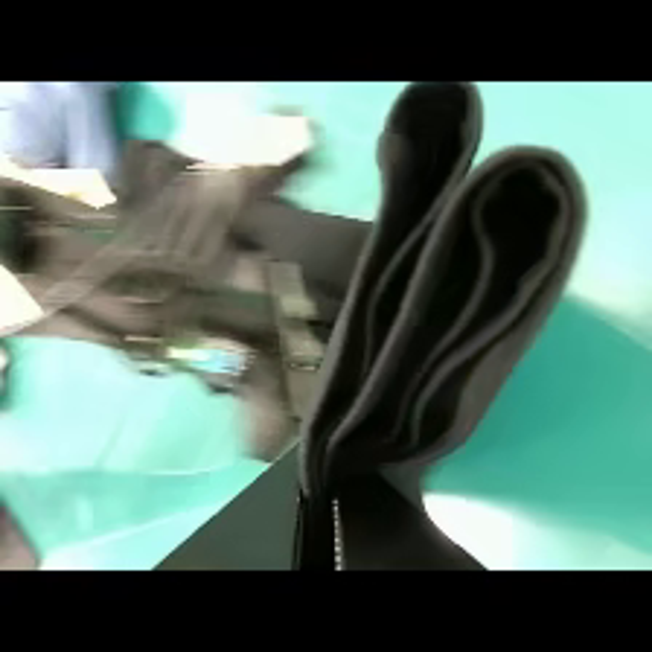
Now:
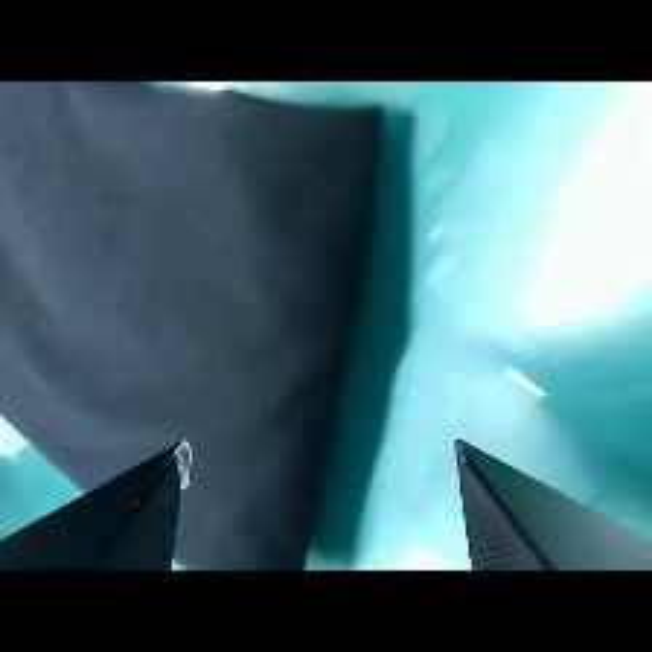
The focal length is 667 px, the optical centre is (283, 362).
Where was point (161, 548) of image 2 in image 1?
on the gripper
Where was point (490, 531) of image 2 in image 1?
on the gripper
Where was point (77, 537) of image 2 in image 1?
on the gripper
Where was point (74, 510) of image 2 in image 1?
on the gripper
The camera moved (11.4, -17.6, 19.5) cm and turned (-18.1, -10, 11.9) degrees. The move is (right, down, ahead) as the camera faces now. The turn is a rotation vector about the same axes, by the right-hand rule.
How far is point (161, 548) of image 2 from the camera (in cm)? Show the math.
In image 1: it moves with the camera, so can't triangulate
Depth by eye ≈ 14.9 cm
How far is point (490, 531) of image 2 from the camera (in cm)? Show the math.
In image 1: it moves with the camera, so can't triangulate
Depth by eye ≈ 14.2 cm
